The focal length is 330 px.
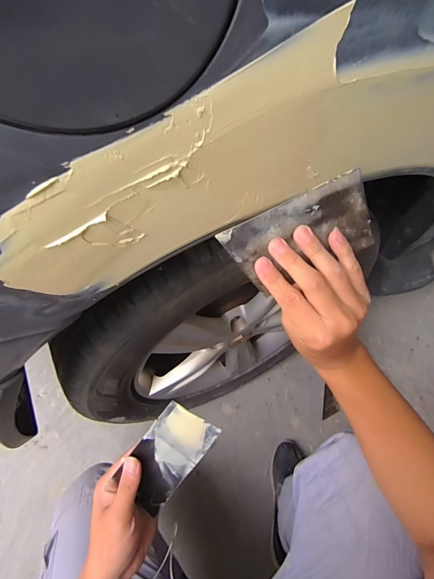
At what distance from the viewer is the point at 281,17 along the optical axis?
167mm

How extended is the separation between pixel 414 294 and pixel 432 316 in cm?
9.4

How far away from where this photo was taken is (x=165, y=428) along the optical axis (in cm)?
36.2

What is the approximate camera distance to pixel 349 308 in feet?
0.945

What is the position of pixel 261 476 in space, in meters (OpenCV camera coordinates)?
(0.113, 0.474, 0.827)

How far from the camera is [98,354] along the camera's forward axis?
439 mm

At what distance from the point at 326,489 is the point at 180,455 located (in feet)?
0.733

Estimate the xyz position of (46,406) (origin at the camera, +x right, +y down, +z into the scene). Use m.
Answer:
(-0.444, 0.303, 0.848)

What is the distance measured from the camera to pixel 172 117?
0.585ft

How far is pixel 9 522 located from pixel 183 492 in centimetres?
38.5

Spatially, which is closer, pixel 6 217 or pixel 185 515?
pixel 6 217

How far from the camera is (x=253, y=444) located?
0.869 metres

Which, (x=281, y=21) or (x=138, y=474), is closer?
(x=281, y=21)

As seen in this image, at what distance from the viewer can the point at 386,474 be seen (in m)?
0.344

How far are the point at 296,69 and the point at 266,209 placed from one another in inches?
4.15

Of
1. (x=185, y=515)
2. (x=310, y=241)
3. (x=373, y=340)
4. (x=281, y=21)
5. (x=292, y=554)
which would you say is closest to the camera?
(x=281, y=21)

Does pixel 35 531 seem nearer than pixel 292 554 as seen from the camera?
No

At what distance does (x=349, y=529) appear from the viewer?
404 mm

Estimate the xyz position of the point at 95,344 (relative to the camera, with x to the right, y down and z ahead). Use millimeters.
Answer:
(-159, 72, 429)

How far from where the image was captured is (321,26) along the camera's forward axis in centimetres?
17.6

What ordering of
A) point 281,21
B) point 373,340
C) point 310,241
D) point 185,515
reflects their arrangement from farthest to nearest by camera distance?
1. point 373,340
2. point 185,515
3. point 310,241
4. point 281,21

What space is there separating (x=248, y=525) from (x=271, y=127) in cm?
87.0

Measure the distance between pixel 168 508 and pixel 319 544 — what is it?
465mm
